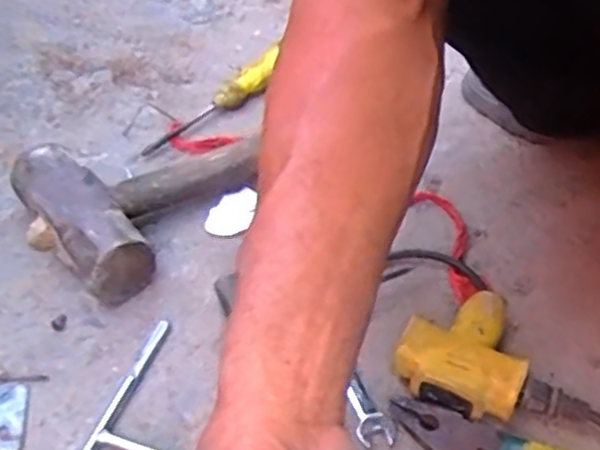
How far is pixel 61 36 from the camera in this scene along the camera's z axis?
802 mm

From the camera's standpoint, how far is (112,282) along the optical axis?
527 mm

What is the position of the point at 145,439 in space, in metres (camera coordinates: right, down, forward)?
(-0.099, 0.139, 0.474)

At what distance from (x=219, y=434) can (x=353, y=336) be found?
0.250 feet

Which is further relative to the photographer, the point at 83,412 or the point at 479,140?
the point at 479,140

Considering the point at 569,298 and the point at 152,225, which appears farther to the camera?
the point at 152,225

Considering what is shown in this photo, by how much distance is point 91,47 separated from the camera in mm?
792

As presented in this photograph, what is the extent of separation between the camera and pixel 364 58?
35.3 centimetres

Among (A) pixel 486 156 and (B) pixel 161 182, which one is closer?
(B) pixel 161 182

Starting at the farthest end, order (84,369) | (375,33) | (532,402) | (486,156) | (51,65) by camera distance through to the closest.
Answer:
(51,65) > (486,156) > (84,369) > (532,402) > (375,33)

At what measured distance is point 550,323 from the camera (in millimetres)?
511

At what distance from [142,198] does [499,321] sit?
0.949ft

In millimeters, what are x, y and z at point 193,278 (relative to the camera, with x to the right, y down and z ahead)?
(-81, 41, 557)

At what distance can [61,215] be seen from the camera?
538 millimetres

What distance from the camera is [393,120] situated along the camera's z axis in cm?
35.7

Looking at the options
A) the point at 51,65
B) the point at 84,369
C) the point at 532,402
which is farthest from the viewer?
the point at 51,65

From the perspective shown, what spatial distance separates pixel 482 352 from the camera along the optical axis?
0.461 m

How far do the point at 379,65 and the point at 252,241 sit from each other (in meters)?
0.110

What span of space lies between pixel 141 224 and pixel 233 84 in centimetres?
18.2

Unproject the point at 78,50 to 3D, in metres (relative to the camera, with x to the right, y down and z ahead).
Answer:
(-0.239, -0.189, 0.789)

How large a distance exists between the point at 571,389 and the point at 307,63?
0.298m

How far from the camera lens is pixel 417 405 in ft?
1.502

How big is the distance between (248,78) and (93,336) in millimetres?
294
